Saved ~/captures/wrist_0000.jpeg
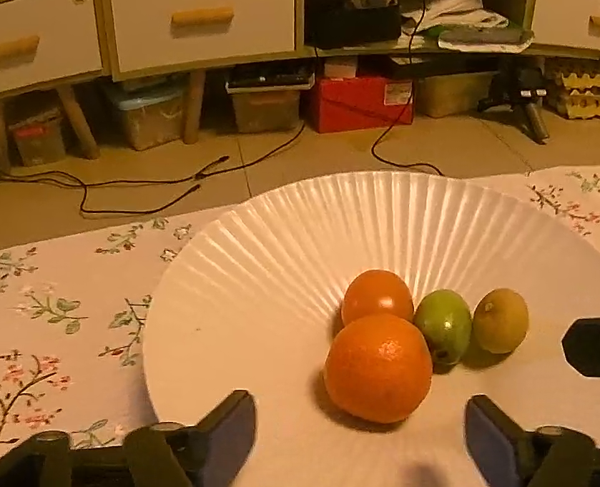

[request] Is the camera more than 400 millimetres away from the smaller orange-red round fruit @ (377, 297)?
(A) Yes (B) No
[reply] B
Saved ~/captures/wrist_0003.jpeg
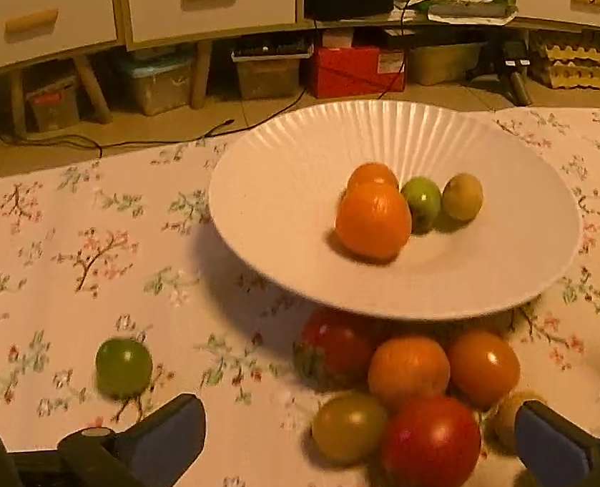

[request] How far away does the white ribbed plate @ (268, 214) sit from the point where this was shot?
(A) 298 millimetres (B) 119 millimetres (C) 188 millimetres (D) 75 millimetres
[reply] A
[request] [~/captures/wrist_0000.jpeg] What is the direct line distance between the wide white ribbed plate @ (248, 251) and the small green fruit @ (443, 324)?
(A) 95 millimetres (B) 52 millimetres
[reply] A
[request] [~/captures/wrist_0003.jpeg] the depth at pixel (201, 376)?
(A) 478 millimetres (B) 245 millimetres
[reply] B
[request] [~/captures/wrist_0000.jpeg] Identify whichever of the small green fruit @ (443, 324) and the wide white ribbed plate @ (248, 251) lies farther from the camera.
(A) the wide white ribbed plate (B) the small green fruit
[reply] A
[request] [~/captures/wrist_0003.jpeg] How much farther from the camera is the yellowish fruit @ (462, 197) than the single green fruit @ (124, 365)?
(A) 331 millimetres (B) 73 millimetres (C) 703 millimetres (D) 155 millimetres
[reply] B
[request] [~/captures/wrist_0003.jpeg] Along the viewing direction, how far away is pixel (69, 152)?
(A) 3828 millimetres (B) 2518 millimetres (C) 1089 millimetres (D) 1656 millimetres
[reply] C
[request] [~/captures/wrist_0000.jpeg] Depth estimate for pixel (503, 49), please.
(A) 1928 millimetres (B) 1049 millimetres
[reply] B
